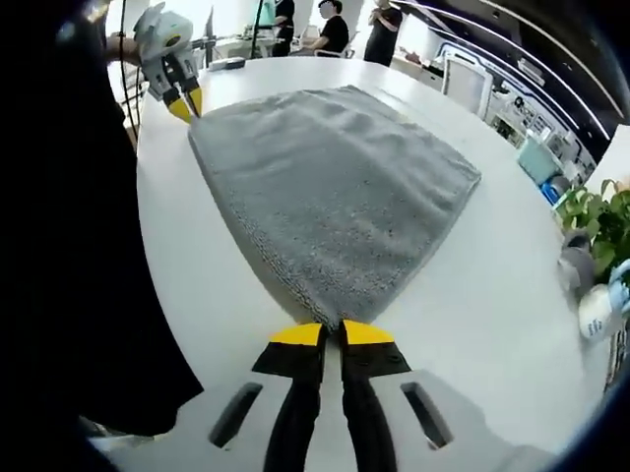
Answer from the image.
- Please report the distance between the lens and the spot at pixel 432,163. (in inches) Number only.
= 10.0
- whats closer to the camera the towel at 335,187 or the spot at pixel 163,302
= spot at pixel 163,302
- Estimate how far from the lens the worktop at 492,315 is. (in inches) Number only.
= 5.4
